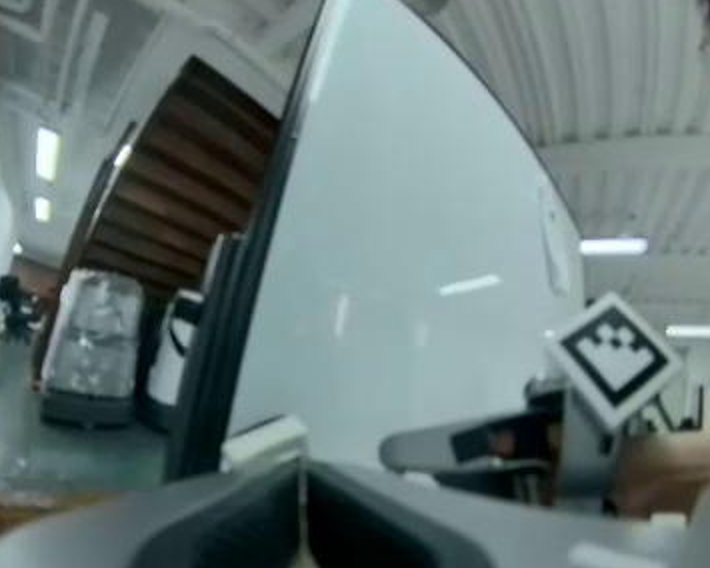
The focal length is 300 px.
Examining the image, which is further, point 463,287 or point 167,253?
point 167,253

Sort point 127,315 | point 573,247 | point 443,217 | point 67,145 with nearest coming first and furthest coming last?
point 443,217
point 573,247
point 127,315
point 67,145

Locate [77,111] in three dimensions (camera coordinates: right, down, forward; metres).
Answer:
(-2.262, -1.570, 1.741)

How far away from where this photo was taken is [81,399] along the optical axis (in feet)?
4.589

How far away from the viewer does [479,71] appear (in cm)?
171.4

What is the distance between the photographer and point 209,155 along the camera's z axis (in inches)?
86.65

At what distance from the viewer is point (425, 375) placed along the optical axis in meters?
0.360

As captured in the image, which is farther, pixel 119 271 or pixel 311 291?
pixel 119 271

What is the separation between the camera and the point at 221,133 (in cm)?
207.9

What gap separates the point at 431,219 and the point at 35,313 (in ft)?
19.530

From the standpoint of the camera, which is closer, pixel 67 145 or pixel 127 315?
pixel 127 315

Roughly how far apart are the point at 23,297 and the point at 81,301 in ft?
12.303

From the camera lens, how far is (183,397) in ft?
0.598

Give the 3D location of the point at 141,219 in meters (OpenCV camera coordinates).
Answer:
(-1.848, -0.618, 2.227)

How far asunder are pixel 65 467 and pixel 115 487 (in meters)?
0.314

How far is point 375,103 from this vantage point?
1.201 ft

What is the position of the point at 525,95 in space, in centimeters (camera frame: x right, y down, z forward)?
(116.7, -126.5, 179.9)

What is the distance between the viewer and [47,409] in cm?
121.7

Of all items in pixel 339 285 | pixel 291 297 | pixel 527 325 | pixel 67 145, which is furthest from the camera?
pixel 67 145

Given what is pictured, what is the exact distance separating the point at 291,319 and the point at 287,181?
0.125 meters

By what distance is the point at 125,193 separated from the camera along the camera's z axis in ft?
6.558

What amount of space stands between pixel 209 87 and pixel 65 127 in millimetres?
1666

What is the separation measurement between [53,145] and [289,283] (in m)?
3.709
